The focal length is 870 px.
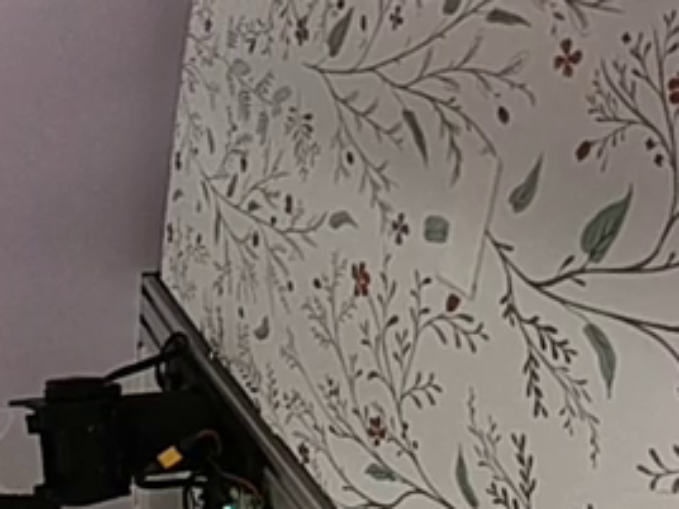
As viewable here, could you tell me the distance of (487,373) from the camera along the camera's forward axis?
35.0 cm

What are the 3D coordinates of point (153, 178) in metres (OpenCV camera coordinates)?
(-0.172, -0.070, 0.787)

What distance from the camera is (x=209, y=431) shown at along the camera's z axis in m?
0.611

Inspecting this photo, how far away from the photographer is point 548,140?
1.039ft

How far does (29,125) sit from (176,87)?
0.137m

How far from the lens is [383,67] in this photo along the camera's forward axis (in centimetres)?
42.3

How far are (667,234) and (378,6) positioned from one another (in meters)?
0.222

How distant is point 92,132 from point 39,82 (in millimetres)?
67

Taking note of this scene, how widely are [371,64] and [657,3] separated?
192 millimetres

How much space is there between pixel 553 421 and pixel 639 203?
91mm

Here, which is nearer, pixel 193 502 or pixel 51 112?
pixel 193 502

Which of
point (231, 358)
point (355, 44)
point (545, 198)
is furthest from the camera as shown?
point (231, 358)

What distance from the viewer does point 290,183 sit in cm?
52.3

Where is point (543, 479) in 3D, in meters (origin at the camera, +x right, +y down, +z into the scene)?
(0.078, 0.087, 0.320)

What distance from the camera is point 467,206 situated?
1.189ft

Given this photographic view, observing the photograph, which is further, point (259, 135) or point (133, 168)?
point (133, 168)

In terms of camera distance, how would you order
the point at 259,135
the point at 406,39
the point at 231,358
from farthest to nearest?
the point at 231,358 > the point at 259,135 > the point at 406,39

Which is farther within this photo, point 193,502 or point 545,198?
point 193,502

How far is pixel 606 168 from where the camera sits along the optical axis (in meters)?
0.290

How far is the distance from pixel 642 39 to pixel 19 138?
1.937 ft

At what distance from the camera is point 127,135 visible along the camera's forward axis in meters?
0.764

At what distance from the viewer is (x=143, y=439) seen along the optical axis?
60.2cm

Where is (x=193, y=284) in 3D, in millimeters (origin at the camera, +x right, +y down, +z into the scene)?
(-116, 24, 686)
